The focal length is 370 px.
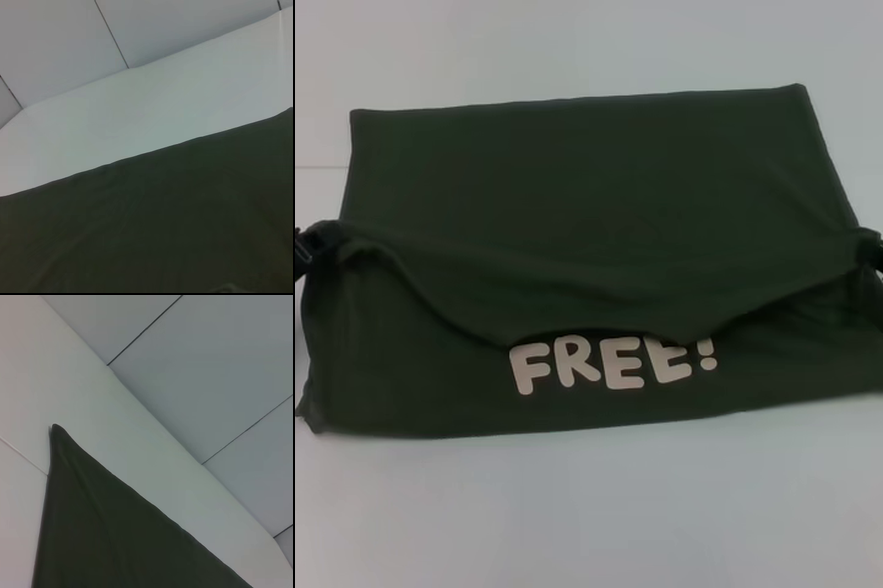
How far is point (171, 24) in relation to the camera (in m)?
0.894

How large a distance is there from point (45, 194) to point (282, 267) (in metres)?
0.400

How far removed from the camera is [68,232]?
46.0 centimetres

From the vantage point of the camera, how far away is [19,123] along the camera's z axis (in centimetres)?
106.0

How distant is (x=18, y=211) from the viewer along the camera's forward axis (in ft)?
1.885

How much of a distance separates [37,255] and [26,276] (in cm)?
3.2

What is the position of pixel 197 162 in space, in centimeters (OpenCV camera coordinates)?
(6.4, 1.9, 45.7)

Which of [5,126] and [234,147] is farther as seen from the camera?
[5,126]

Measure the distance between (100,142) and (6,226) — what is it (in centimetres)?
20.8

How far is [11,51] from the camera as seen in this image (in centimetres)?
107.4

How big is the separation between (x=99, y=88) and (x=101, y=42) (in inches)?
4.69

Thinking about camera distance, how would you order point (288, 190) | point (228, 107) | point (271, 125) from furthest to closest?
point (228, 107), point (271, 125), point (288, 190)

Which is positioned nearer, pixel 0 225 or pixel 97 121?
pixel 0 225

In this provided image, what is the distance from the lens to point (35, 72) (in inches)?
43.12

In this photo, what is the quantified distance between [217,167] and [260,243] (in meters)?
0.134

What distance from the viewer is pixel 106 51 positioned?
989 millimetres

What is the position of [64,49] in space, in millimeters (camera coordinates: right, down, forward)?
(-223, -267, 1021)

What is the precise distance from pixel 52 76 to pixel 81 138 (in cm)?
43.9

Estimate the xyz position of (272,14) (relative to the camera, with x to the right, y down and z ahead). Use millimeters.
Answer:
(277, -291, 820)

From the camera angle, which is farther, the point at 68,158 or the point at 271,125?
the point at 68,158

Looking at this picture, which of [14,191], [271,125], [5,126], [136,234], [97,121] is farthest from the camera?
[5,126]

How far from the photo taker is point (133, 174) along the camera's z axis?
0.506 m

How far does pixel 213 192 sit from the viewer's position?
1.289 ft
